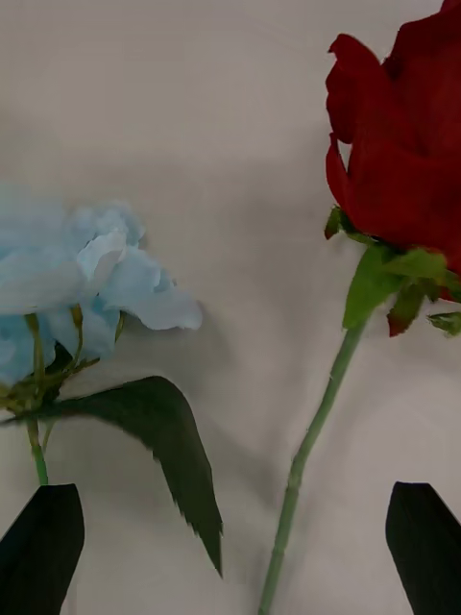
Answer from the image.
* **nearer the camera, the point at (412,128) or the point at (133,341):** the point at (412,128)
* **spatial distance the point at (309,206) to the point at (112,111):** 118 millimetres
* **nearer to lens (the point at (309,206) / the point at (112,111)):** the point at (309,206)
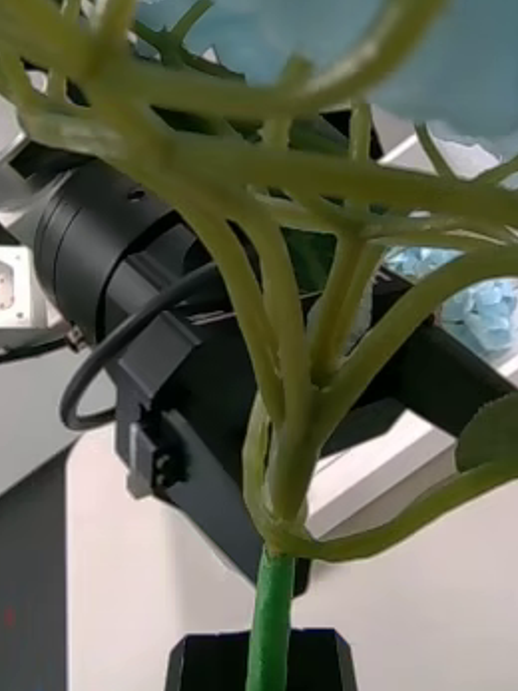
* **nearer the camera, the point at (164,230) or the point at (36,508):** the point at (164,230)
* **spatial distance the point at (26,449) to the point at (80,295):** 2476 millimetres
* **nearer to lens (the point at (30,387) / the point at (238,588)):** the point at (238,588)
